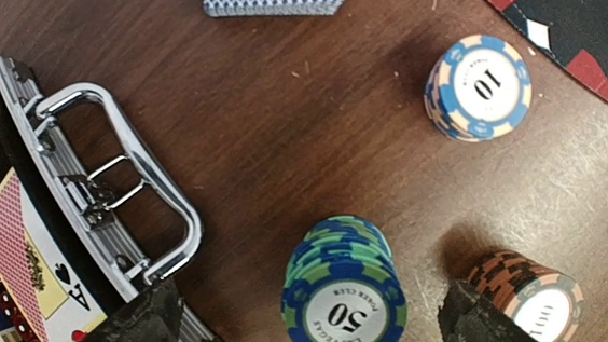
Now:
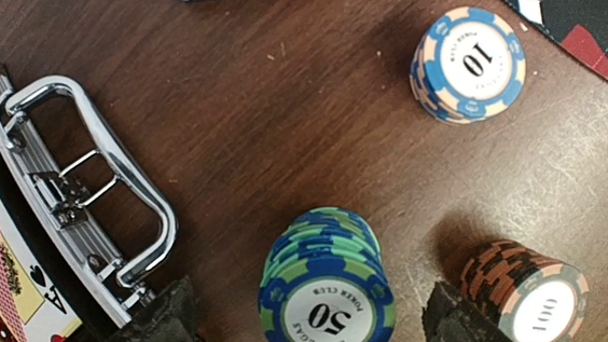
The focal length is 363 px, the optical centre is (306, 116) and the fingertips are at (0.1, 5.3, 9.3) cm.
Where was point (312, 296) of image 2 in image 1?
[333, 296]
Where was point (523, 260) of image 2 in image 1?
[523, 269]
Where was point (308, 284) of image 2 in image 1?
[330, 285]
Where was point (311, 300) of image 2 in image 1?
[331, 300]
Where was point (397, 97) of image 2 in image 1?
[412, 116]
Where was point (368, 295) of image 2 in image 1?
[383, 296]
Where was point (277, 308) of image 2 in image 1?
[300, 306]
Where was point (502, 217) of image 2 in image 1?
[506, 229]
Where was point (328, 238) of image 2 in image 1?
[347, 245]
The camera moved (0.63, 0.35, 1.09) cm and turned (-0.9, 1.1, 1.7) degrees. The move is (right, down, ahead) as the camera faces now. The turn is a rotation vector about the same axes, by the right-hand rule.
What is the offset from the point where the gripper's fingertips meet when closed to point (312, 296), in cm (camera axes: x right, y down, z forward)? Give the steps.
Same point in image 1: (333, 296)
Lens distortion: too large to triangulate
Estimated depth ≈ 9.5 cm
Right of the camera ≈ 0.2 cm
Down from the camera ≈ 5.1 cm
From the fingertips = (right, down, depth) - fingertips = (0.2, 5.1, 9.5) - (0.1, 5.3, 9.3) = (0.1, -0.2, 0.2) cm
Is that point where the fingertips would close? yes
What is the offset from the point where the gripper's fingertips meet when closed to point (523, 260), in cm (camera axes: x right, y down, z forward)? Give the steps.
Same point in image 1: (523, 269)
Lens distortion: too large to triangulate
Estimated depth ≈ 10.9 cm
Right of the camera ≈ 7.9 cm
Down from the camera ≈ 5.2 cm
From the fingertips = (right, down, depth) - fingertips = (7.9, 5.2, 10.9) - (0.1, 5.3, 9.3) = (7.8, -0.1, 1.6) cm
Is that point where the fingertips would close? no
